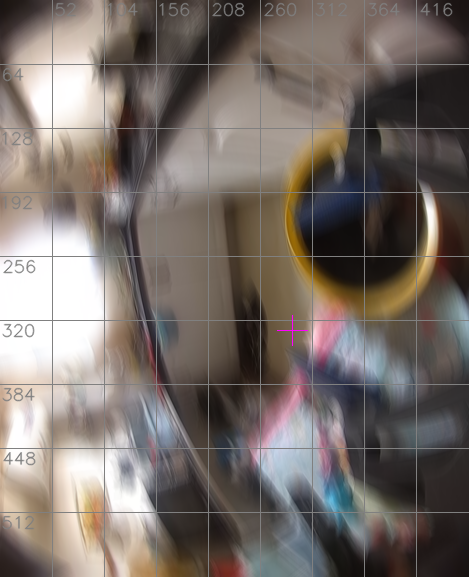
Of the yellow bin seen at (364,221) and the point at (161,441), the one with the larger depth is the point at (161,441).
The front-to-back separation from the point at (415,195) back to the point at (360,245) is 124 mm.
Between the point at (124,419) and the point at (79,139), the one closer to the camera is the point at (79,139).
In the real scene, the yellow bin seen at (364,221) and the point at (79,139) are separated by 1597 mm, point to point.
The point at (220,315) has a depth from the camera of 1583 mm.
